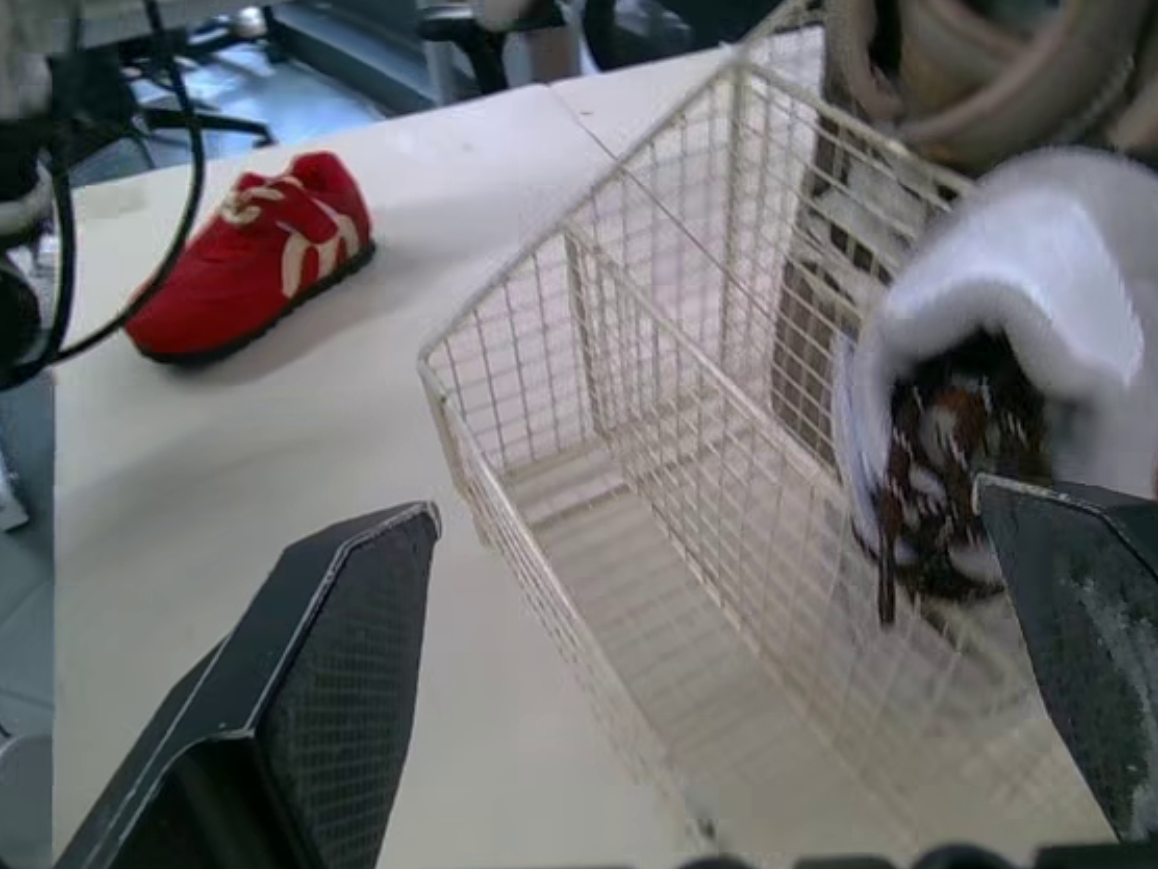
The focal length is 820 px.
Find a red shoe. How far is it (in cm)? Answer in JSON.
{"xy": [288, 234], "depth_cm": 47.5}
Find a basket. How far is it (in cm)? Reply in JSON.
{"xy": [659, 497], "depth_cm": 39.7}
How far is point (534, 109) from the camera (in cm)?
70.4
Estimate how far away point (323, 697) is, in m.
0.069
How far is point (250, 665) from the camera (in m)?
0.065
